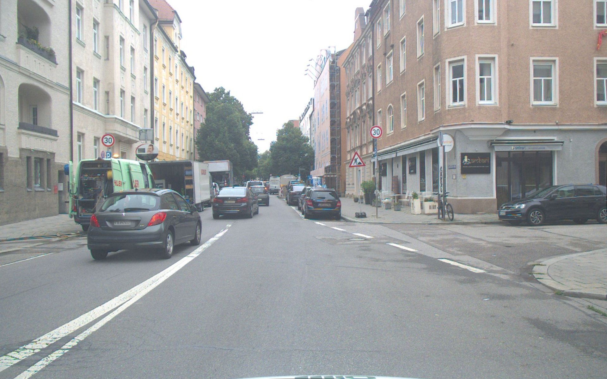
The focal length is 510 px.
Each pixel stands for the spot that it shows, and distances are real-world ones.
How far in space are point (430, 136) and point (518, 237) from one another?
1263cm

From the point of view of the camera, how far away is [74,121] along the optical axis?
94.1ft

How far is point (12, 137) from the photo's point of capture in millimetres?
21842

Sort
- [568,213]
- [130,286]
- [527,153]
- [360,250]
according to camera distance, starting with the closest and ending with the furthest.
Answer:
[130,286] → [360,250] → [568,213] → [527,153]

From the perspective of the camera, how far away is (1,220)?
20638 mm

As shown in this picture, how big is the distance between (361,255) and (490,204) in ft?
45.7

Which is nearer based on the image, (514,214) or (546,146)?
(514,214)

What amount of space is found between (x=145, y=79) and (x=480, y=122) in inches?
1295

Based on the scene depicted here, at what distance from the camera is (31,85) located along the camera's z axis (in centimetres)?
2365

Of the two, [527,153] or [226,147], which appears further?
[226,147]

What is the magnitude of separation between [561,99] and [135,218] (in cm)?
2053

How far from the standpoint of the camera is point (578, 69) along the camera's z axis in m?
23.6

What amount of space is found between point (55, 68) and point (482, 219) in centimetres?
2160

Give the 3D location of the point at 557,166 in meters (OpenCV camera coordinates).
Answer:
(11.49, -0.88, 23.53)

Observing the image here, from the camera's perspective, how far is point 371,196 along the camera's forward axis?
1371 inches

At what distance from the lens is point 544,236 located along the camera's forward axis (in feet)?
47.9

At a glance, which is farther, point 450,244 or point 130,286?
point 450,244

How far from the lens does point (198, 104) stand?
261ft

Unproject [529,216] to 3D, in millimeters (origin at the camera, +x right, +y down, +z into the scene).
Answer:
(7953, 1041, 18356)

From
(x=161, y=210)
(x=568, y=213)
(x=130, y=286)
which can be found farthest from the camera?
(x=568, y=213)

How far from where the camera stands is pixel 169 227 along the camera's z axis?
11204 millimetres

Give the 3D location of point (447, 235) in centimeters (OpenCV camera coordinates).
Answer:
(419, 141, 1538)

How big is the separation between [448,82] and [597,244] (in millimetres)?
12142
